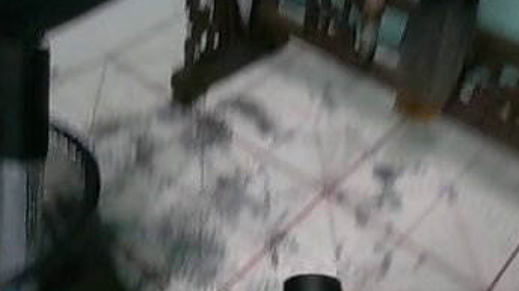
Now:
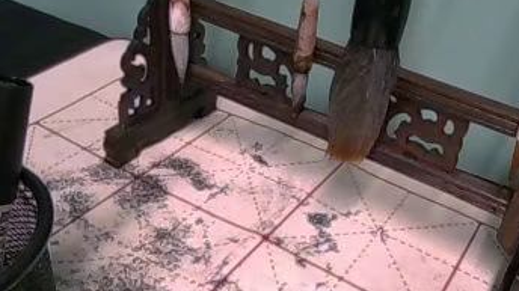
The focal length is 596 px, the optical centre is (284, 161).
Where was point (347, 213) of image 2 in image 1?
[415, 168]
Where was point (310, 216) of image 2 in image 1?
[376, 169]
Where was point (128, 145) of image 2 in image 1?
[196, 84]
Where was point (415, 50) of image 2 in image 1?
out of view
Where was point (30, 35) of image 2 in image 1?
out of view
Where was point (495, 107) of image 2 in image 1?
out of view
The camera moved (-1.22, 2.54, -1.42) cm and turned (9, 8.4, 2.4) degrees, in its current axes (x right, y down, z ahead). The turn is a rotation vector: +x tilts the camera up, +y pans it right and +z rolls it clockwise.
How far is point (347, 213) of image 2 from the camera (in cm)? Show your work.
In image 1: (415, 168)
Lens distortion: small
With the camera's turn undone = (415, 168) rotated by (-9, -8.4, -2.4) degrees = (329, 258)
Disparity in y = 258 - 213 = 45 px
Pixels from centre = 258 - 161 = 97 px
Depth = (focal length * move down - pixels from centre * move ahead) / disparity = (596 * 2.54 - 97 * (-1.42)) / 45 = (1513.84 - (-137.74)) / 45 = 1651.58 / 45 = 36.7 cm
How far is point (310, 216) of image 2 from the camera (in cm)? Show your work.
In image 1: (376, 169)
Lens distortion: small
With the camera's turn undone = (376, 169) rotated by (-9, -8.4, -2.4) degrees = (291, 261)
Disparity in y = 261 - 216 = 45 px
Pixels from centre = 261 - 161 = 100 px
Depth = (focal length * move down - pixels from centre * move ahead) / disparity = (596 * 2.54 - 100 * (-1.42)) / 45 = (1513.84 - (-142)) / 45 = 1655.84 / 45 = 36.8 cm
